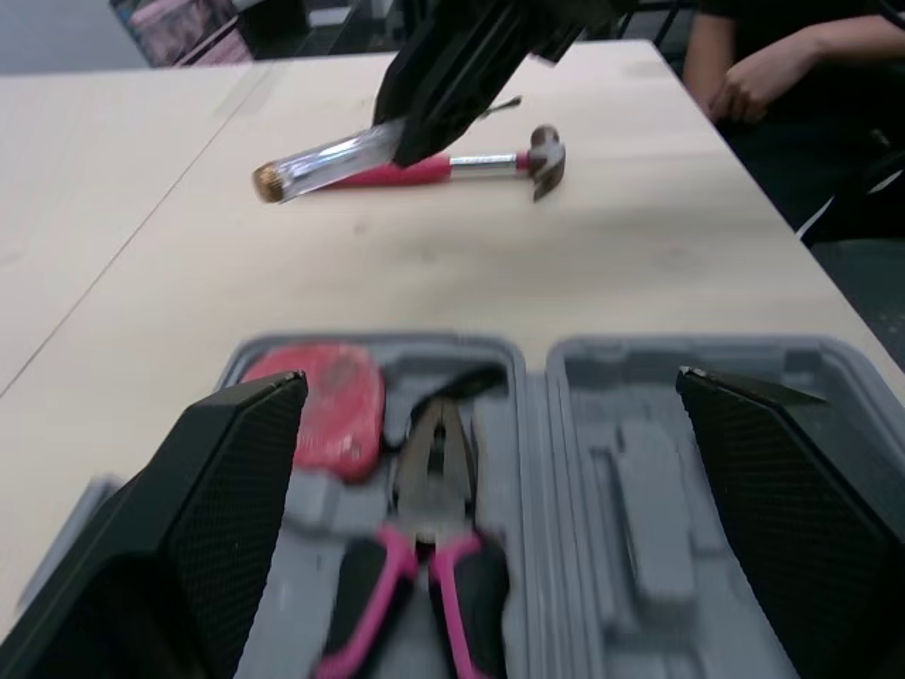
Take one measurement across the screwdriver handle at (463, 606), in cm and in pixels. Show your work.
Physical span ≈ 2.0 cm
Endpoints: (433, 606), (504, 606)
Span in pixels = 504 - 433 = 71 px
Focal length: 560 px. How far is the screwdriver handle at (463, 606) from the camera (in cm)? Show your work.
Depth = focal length * physical span / span in pixels = 560 * 2.0 / 71 = 15.8 cm
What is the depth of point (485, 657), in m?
0.139
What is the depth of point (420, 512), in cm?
18.0
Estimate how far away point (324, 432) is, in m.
0.204
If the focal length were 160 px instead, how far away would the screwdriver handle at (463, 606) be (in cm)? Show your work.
Depth = focal length * physical span / span in pixels = 160 * 2.0 / 71 = 4.5 cm
